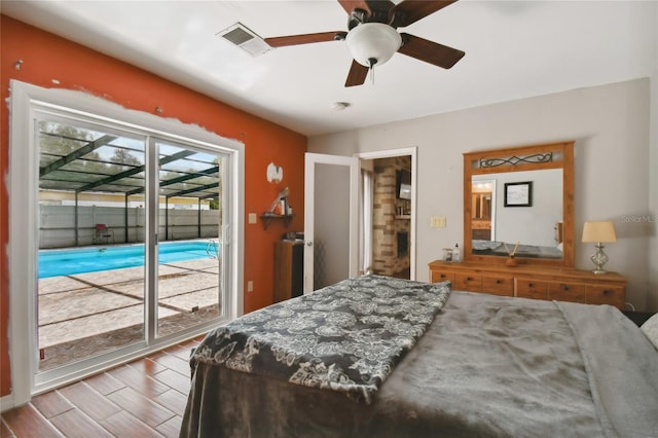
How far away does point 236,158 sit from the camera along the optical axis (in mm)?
3412

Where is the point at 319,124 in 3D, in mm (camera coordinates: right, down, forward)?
(-131, -1260, 4012)

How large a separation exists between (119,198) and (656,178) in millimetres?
4490

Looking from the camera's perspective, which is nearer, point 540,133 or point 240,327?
point 240,327

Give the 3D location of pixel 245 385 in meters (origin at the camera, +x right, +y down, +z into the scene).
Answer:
(-0.32, 0.64, 1.15)

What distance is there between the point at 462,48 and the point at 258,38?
4.81 feet

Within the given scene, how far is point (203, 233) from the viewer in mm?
3643

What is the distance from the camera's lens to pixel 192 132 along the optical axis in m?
2.91

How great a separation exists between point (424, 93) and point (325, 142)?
1.77m

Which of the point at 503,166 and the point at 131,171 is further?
the point at 503,166

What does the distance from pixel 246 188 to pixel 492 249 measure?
2.84 metres

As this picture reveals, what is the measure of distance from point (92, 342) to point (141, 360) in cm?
54

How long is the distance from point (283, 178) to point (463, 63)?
8.23 ft

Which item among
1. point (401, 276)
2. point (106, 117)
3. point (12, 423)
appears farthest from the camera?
point (401, 276)

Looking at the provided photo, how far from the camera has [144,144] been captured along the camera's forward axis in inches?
105

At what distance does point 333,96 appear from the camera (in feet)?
10.0

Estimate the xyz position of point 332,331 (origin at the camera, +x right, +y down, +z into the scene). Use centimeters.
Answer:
(2, 50, 132)

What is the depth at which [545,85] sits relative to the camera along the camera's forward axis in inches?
109

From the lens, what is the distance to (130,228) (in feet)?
8.78

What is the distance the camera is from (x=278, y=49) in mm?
2232

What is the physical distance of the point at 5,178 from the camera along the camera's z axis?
184cm

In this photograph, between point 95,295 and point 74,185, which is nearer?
point 74,185

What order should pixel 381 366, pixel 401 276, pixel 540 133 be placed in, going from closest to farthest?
pixel 381 366
pixel 540 133
pixel 401 276
